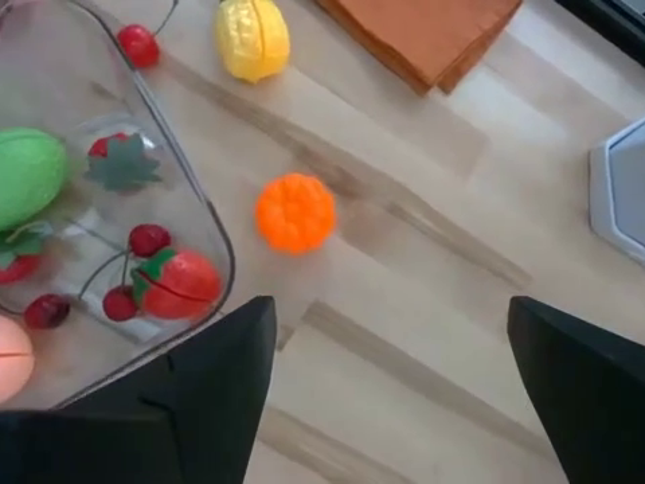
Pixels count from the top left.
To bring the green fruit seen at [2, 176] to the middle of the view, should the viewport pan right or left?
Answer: left
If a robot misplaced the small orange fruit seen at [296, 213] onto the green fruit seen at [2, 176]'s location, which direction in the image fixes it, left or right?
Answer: right
